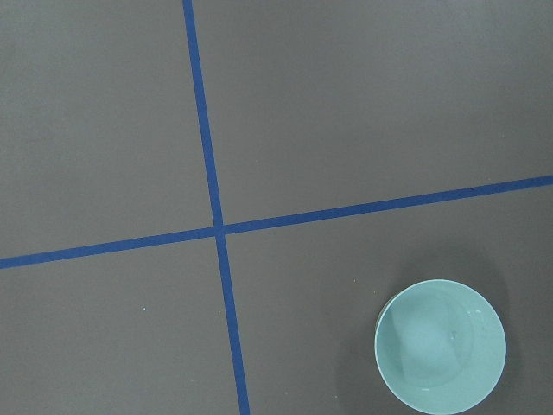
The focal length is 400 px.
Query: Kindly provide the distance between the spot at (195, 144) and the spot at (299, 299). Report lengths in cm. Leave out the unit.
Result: 19.7
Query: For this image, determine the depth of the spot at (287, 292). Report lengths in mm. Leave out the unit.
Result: 417
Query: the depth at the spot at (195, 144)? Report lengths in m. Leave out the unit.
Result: 0.428
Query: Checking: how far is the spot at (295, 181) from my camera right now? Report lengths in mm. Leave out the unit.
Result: 426
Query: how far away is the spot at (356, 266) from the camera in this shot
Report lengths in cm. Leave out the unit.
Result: 42.0
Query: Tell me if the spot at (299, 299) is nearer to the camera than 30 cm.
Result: Nope.
